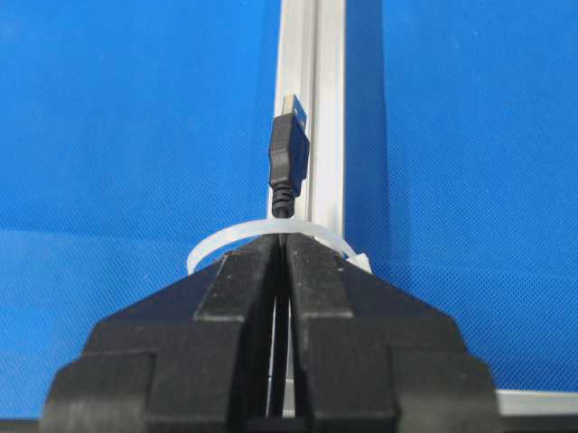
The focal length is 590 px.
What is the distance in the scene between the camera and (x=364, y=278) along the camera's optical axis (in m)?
0.106

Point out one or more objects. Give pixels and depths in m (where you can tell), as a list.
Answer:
- wire (289,158)
- silver frame bar (312,64): 0.258 m

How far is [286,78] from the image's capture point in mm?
251

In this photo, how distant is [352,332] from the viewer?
7.9cm

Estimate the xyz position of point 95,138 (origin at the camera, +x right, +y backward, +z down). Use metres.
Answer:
(-0.087, -0.270, -0.040)

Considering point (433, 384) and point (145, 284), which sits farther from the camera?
point (145, 284)

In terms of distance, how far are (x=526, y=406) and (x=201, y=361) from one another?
0.154 m

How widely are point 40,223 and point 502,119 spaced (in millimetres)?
214

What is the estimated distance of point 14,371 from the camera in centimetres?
21.9

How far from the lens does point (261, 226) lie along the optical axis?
0.175 metres

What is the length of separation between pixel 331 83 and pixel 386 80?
0.049m

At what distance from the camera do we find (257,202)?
0.255 meters

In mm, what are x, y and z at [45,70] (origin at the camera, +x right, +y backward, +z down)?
(-118, -288, -76)

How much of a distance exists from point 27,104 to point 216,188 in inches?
4.06

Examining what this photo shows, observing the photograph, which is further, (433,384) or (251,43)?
(251,43)

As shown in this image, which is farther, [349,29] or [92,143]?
[349,29]

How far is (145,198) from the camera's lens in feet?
0.838

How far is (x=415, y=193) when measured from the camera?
25.8 cm
